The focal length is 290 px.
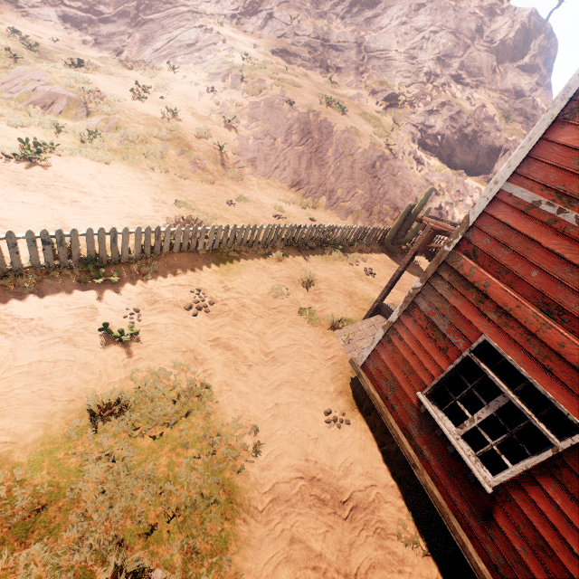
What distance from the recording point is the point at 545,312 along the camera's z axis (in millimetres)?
3463

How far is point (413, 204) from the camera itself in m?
13.5

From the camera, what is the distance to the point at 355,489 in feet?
16.5

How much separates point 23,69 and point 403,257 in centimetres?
1963

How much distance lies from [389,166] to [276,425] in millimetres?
17303

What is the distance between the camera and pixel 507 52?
108ft

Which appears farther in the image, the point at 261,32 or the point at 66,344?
the point at 261,32

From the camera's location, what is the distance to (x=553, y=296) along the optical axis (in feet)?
11.1

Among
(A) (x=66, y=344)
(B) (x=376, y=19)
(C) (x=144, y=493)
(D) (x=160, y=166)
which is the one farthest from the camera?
(B) (x=376, y=19)

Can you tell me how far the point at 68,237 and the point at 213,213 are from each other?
16.2ft

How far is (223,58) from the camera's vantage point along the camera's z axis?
818 inches

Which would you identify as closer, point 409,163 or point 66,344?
point 66,344

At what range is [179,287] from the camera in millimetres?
7406

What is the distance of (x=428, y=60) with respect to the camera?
28.7 meters

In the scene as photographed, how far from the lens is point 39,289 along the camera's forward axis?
592 cm

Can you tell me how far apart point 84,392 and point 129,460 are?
4.59 feet

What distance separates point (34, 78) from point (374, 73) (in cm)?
2569

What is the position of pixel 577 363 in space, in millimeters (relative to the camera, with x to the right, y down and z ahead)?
(3173, 812, 3188)

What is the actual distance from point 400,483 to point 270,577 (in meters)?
2.71

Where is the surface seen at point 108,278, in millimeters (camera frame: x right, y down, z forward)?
(-4114, -257, 6566)

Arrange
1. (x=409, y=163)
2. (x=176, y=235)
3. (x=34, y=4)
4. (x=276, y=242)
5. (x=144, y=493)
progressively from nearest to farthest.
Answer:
1. (x=144, y=493)
2. (x=176, y=235)
3. (x=276, y=242)
4. (x=409, y=163)
5. (x=34, y=4)

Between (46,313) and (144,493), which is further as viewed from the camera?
(46,313)

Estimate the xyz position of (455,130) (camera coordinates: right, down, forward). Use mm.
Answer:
(13861, -13257, 24172)
